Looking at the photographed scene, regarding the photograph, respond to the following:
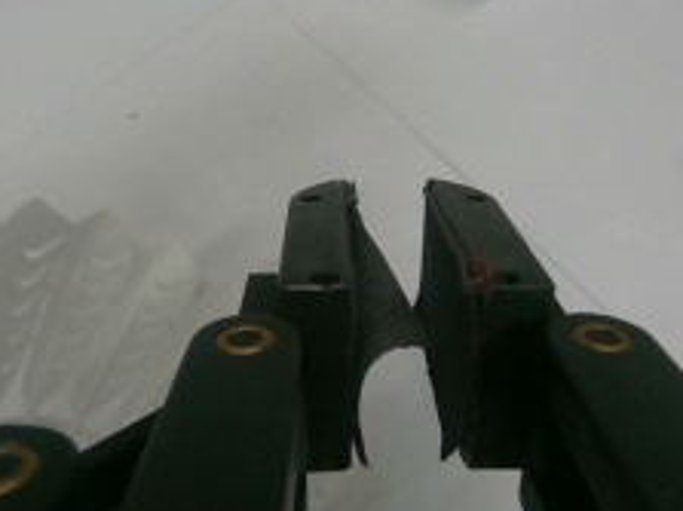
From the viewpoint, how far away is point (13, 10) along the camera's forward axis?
0.507ft

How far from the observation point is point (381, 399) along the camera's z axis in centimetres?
13.2

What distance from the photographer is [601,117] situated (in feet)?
0.530

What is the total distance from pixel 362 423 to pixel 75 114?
91mm

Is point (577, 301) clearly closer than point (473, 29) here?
Yes

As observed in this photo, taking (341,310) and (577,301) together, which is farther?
(577,301)

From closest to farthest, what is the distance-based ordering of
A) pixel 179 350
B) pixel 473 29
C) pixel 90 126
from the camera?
pixel 179 350 → pixel 90 126 → pixel 473 29

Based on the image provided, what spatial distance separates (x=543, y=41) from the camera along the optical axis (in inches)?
6.60

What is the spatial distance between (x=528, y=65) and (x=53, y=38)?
0.112 m

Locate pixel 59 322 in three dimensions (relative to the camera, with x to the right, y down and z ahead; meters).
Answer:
(-0.055, 0.013, 0.130)

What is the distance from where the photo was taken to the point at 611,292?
0.479 ft

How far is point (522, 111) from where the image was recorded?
0.160 meters

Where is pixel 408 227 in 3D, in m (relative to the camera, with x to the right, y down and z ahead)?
(0.015, -0.006, 0.146)

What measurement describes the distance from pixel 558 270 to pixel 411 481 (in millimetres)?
56

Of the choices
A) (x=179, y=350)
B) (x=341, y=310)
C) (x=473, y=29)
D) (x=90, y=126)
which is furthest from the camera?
(x=473, y=29)

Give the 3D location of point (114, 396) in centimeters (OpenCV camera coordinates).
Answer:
(-4.0, 2.5, 11.9)

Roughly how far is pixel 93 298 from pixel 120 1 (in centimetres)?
7.2

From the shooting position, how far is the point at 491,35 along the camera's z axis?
0.166 m

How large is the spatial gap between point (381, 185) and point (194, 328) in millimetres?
51

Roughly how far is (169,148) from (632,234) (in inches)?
4.17

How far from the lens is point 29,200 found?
139mm

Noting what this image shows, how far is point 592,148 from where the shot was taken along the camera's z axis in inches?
6.23

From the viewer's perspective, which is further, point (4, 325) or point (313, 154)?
point (313, 154)
